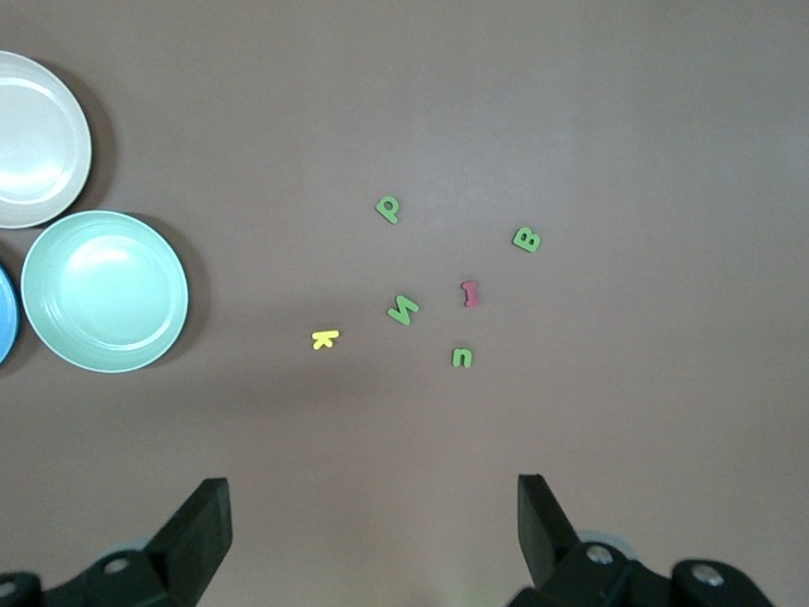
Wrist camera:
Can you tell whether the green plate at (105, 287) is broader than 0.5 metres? No
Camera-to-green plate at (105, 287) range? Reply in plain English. Somewhere near 0.609 metres.
